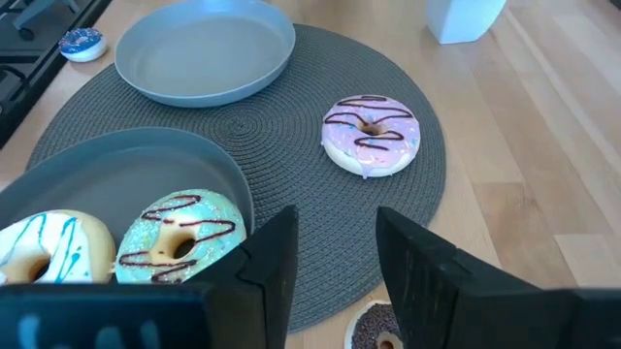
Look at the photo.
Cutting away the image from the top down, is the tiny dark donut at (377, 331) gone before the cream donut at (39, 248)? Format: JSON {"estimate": "no"}
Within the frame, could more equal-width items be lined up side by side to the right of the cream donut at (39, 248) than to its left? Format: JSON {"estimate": "yes"}
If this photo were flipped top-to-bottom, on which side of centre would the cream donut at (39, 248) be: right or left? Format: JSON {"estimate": "left"}
